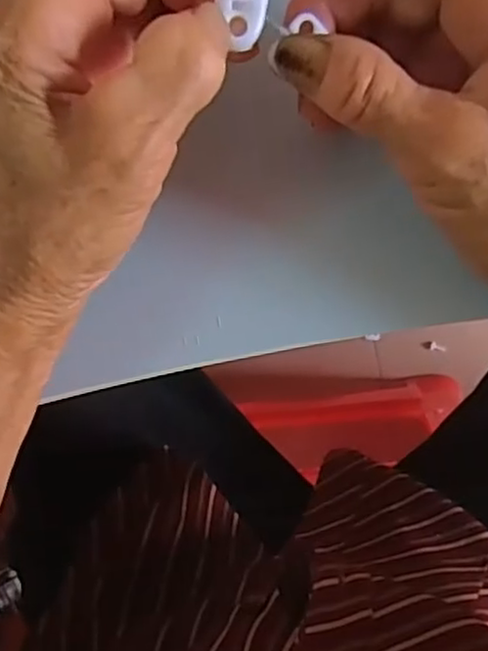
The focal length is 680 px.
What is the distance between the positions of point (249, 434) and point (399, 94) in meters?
0.346

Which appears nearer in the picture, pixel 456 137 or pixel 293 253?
pixel 456 137

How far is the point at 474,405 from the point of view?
0.458 m

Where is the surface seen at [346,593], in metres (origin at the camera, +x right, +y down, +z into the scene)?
(0.049, 0.128, 0.315)

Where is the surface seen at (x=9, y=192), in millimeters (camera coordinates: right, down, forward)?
(-63, -36, 188)

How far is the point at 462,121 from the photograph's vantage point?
195 millimetres

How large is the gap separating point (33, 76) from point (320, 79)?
0.263 ft

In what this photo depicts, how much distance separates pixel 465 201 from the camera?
200 millimetres

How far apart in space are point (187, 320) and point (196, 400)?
0.227 metres

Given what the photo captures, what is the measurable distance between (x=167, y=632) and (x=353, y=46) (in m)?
0.307

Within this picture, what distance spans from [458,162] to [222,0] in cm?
8.1

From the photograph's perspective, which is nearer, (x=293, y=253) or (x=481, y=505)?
(x=293, y=253)

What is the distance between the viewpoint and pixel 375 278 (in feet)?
0.921

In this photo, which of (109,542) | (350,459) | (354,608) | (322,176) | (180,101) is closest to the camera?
(180,101)

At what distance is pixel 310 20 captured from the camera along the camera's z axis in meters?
0.210

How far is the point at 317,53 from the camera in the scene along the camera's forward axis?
20.5cm

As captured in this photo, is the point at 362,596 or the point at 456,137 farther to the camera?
the point at 362,596

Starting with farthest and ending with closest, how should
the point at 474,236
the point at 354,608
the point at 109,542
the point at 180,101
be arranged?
the point at 109,542 > the point at 354,608 > the point at 474,236 > the point at 180,101

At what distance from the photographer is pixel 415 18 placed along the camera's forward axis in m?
0.217

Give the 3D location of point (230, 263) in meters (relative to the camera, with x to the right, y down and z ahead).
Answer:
(-0.006, -0.025, 0.285)

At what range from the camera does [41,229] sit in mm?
189

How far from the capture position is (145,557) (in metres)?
0.409

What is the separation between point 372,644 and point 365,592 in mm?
25
